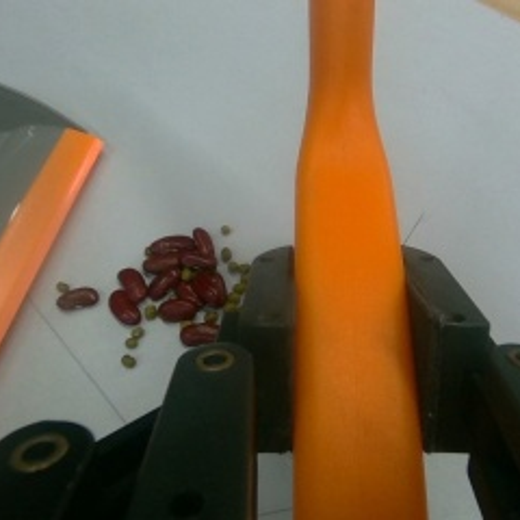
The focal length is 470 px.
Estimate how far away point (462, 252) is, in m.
0.198
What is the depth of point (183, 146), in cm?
22.3
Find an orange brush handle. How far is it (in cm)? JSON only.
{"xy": [360, 482], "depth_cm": 7.3}
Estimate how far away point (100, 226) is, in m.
0.200
